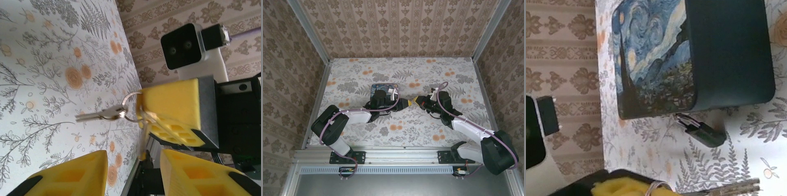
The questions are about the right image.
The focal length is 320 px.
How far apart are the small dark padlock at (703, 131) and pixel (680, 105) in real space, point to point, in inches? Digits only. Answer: 2.8
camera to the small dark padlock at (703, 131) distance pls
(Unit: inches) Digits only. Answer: 11.8
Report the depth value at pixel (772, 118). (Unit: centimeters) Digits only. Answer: 25.4
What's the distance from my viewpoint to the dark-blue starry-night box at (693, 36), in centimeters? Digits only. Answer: 22.1
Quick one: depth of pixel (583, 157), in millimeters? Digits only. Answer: 773
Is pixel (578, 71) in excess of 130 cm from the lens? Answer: No.
